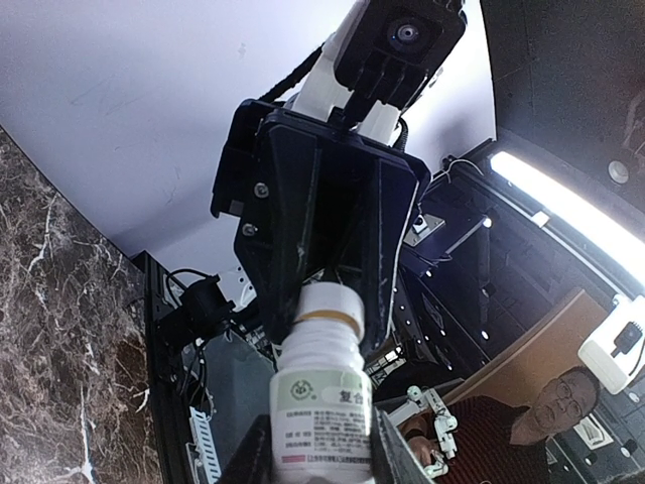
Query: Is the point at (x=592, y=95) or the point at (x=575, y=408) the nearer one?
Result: the point at (x=575, y=408)
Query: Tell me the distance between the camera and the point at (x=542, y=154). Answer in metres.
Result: 2.28 m
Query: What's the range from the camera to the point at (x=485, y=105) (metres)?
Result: 0.79 m
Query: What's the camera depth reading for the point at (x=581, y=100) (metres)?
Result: 1.97 m
